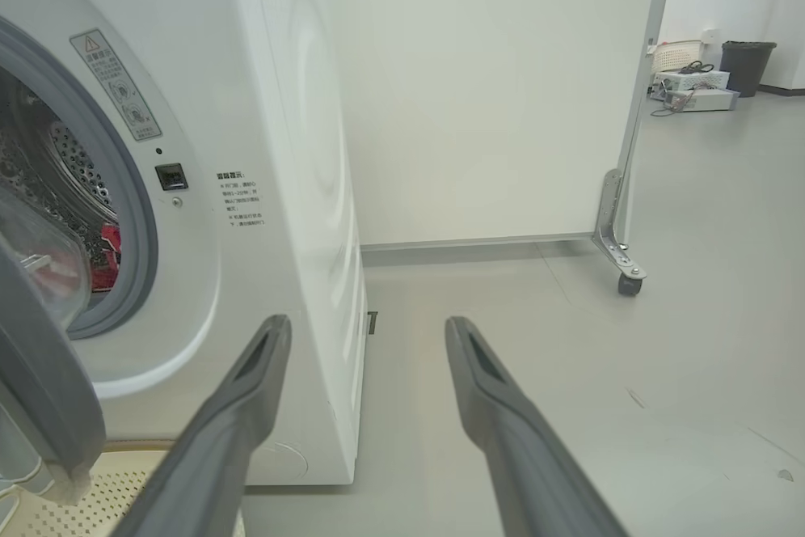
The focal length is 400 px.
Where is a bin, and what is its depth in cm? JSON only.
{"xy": [744, 65], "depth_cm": 219.7}
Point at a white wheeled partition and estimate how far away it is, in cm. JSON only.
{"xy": [631, 284], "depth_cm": 83.8}
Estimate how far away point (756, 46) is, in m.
2.138
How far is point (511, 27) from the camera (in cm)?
72.8
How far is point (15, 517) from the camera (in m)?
0.457
